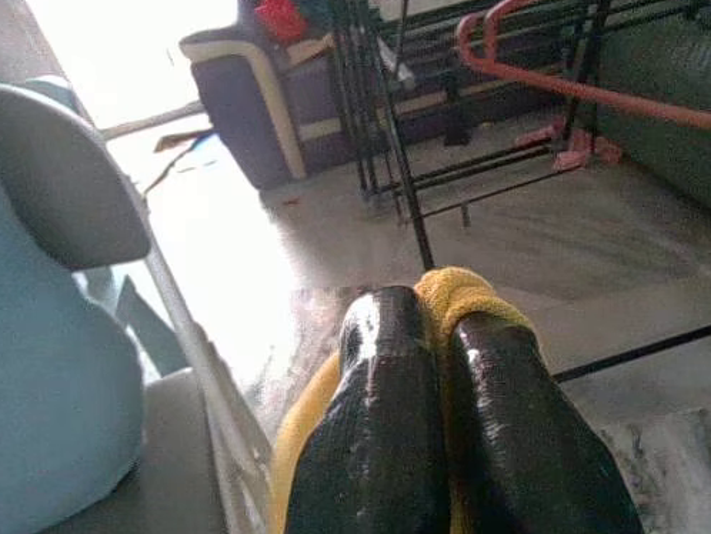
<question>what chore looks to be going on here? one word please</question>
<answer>laundry</answer>
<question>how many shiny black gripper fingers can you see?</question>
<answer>two</answer>
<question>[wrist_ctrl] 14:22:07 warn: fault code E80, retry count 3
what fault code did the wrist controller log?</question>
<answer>E80</answer>
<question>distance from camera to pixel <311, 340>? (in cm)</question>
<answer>125.7 centimeters or so.</answer>
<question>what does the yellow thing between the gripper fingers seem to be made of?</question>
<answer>soft, textured fabric</answer>
